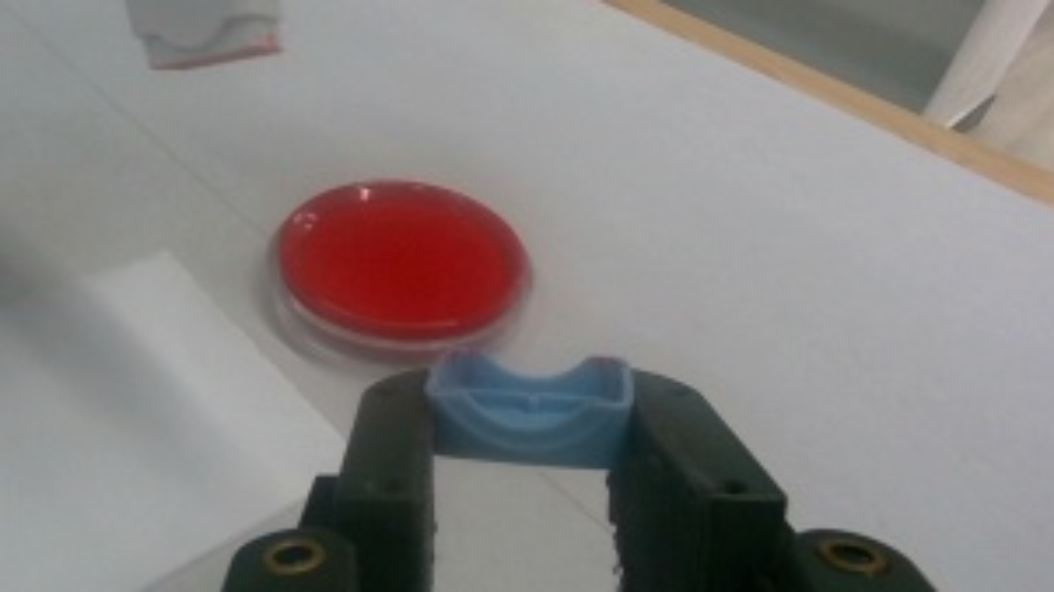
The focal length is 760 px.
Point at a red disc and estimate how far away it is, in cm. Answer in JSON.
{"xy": [404, 253], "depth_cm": 23.4}
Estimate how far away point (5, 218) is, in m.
0.24
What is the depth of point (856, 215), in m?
0.31
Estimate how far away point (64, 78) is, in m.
0.31
